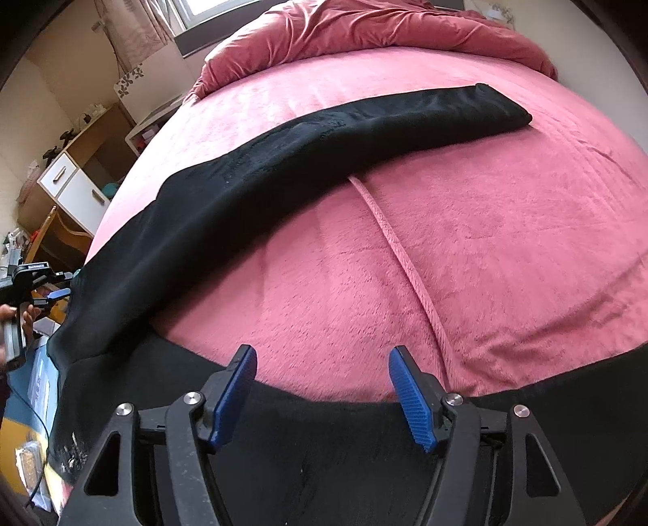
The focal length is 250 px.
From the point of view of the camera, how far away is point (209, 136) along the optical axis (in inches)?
14.63

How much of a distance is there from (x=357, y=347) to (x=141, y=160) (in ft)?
2.317

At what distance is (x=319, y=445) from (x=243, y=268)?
14.0 centimetres

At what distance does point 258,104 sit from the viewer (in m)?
0.404

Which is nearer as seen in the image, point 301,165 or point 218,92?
point 301,165

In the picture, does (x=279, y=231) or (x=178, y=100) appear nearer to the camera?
(x=279, y=231)

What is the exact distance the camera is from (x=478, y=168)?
0.644 ft

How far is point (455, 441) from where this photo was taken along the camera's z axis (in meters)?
0.051

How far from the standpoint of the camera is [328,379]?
0.453 ft

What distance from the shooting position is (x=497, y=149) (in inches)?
8.14

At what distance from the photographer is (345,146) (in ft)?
0.652

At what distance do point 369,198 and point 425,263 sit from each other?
0.072 m

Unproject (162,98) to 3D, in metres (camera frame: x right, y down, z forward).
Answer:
(-1.074, -1.242, 1.087)

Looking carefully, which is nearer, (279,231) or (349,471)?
(349,471)

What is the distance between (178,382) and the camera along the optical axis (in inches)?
5.63

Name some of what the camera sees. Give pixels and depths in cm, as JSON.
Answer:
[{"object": "pink bed", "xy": [506, 243], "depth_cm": 15.4}, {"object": "black pants", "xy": [251, 170], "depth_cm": 19.8}]

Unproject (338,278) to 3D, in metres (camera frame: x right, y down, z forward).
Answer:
(0.012, -0.002, 0.171)

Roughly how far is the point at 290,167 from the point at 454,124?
0.622ft
